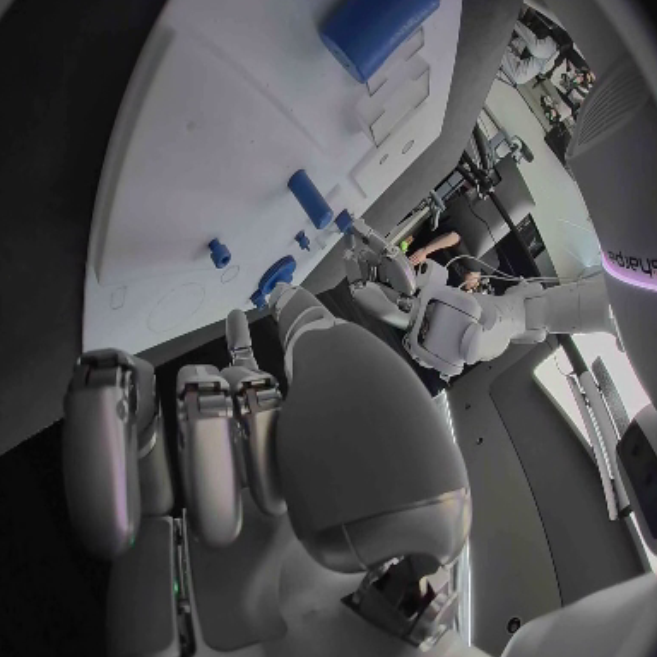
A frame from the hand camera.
(1) How far does pixel [165, 223] lie from the point of view of this shot? (Unit: cm)
Solution: 9.7
(2) How far does the camera sit from pixel [320, 103]? (Unit: cm)
Solution: 12.8
(3) camera-to-pixel [206, 317] minus camera-to-pixel [319, 110]? (Unit: cm)
Solution: 11.6
